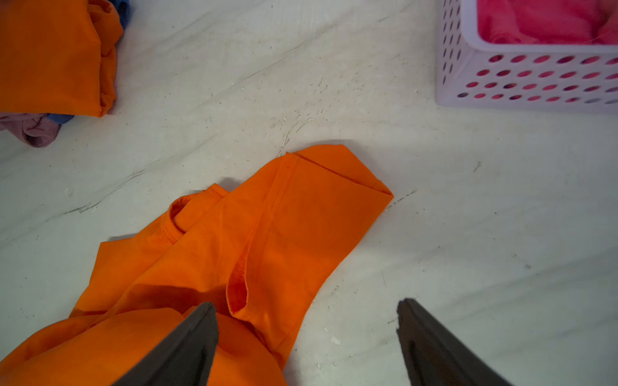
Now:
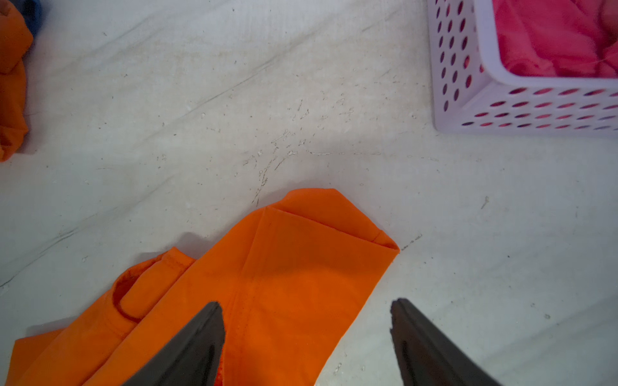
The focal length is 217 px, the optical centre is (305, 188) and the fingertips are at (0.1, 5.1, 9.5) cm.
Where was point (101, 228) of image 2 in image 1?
[162, 170]
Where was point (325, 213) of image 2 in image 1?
[333, 163]
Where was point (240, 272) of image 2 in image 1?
[263, 203]
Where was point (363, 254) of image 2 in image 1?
[363, 197]
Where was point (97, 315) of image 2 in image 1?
[158, 226]
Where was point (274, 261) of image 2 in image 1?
[290, 196]
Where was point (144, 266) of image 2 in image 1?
[192, 195]
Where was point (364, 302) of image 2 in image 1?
[362, 237]
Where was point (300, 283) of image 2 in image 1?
[309, 216]
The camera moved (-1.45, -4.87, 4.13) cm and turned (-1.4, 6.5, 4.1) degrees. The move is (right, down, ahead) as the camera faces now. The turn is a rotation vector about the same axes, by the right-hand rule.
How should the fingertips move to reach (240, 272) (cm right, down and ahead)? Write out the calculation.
Same point in image 1: (263, 203)
Lens distortion: small
Corrected for the turn = (263, 203) rotated by (1.4, -6.5, -4.1) degrees = (238, 202)
Parallax in y = 202 − 272 = -70 px
Pixels from centre = 202 − 188 = 14 px
Depth = (focal length × move down − pixels from centre × move ahead) / parallax = (217 × (-4.87) − 14 × 4.13) / (-70) = (-1056.79 − 57.82) / (-70) = -1114.61 / (-70) = 15.9 cm
Right of the camera ≈ -4.8 cm
Down from the camera ≈ 5.8 cm
From the fingertips = (right, down, depth) − fingertips = (-4.8, 5.8, 15.9) − (0.1, 5.1, 9.5) = (-4.9, 0.7, 6.4) cm
If I closed now, would that point be between the fingertips? no
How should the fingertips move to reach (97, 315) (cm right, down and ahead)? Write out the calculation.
Same point in image 1: (158, 226)
Lens distortion: small
Corrected for the turn = (158, 226) rotated by (1.4, -6.5, -4.1) degrees = (123, 236)
Parallax in y = 236 − 315 = -79 px
Pixels from centre = 236 − 188 = 48 px
Depth = (focal length × move down − pixels from centre × move ahead) / parallax = (217 × (-4.87) − 48 × 4.13) / (-79) = (-1056.79 − 198.24) / (-79) = -1255.03 / (-79) = 15.9 cm
Right of the camera ≈ -15.3 cm
Down from the camera ≈ 8.7 cm
From the fingertips = (right, down, depth) − fingertips = (-15.3, 8.7, 15.9) − (0.1, 5.1, 9.5) = (-15.4, 3.6, 6.4) cm
If I closed now, would that point be between the fingertips? no
